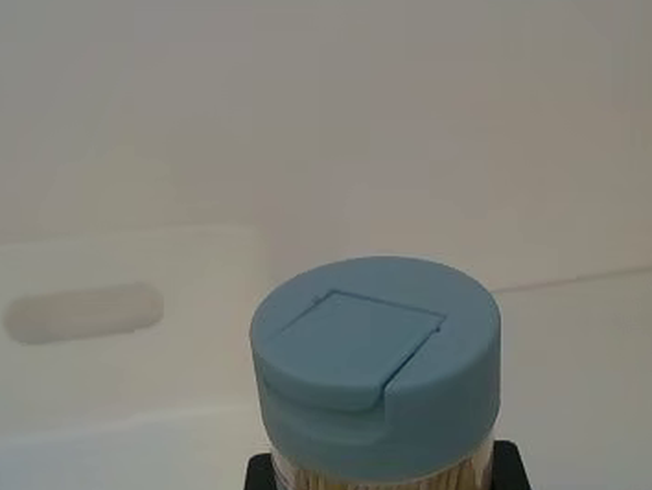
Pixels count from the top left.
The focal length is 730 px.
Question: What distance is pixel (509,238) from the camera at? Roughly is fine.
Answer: Looks like 19 inches.

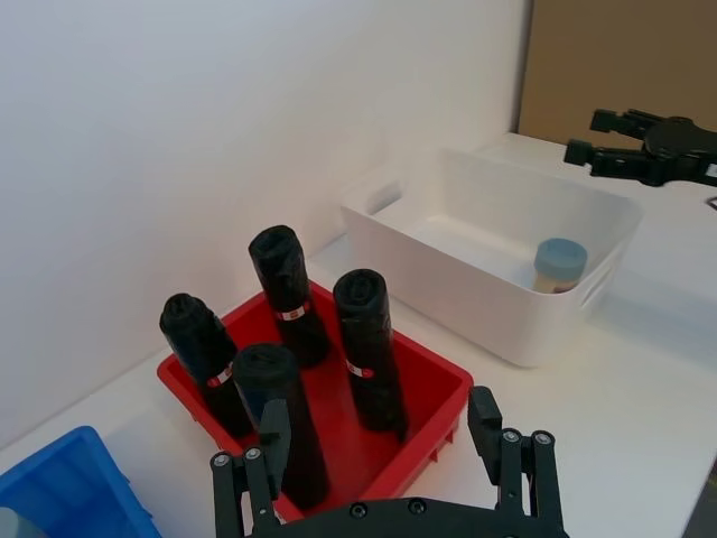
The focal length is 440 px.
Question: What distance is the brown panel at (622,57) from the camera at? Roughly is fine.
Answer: Looks like 27 inches.

